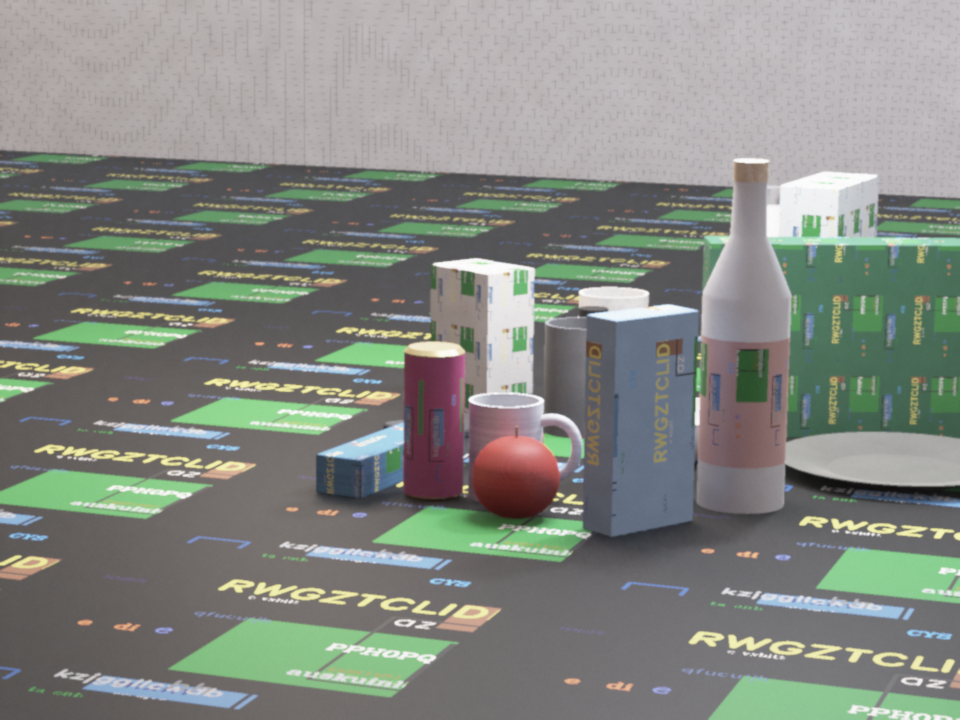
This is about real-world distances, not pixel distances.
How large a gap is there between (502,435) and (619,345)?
0.172m

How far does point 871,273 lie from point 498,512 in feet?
1.753

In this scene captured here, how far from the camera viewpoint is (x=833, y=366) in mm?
2397

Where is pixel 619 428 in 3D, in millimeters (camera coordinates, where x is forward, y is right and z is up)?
(2003, 115, -56)

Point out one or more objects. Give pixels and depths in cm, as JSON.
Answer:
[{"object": "bottle", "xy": [744, 361], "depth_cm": 207.8}, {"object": "box", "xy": [486, 322], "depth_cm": 247.4}]

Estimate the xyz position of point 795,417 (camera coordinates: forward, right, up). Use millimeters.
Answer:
(2405, 311, -57)

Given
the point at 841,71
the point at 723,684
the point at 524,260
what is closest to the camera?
the point at 723,684

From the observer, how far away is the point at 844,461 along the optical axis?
7.517 ft

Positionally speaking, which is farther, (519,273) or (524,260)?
(524,260)

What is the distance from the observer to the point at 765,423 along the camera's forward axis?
2.091 meters

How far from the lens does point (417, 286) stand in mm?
3360

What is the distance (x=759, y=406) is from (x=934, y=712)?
54.2cm

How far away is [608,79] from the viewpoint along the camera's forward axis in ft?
15.452

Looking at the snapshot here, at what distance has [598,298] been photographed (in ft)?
8.465

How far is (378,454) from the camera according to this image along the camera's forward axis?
215.6 cm

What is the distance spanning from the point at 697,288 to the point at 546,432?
1.003 m

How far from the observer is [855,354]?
239.5 cm

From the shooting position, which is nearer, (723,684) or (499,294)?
(723,684)
